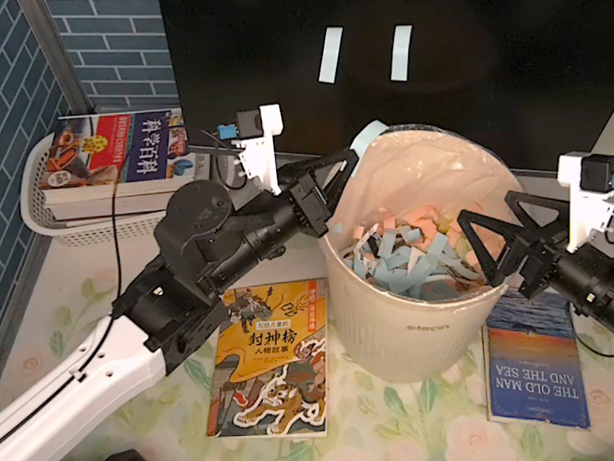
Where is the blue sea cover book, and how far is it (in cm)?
(533, 373), 86.4 cm
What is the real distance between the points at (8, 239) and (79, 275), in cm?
13.9
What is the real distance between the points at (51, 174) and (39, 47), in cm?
29.0
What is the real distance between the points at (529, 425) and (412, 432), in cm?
16.7
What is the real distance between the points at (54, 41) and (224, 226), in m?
0.80
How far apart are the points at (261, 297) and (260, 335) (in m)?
0.07
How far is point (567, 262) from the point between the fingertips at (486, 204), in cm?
10.9
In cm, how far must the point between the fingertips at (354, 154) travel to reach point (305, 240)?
11.0
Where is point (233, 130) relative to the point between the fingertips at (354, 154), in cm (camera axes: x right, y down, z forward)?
-12.2, -2.3, -6.8
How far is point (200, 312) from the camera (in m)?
0.53
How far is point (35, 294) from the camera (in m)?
0.96
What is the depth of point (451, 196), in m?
0.86
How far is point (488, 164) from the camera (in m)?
0.77
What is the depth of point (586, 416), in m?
0.83
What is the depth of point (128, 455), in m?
0.68
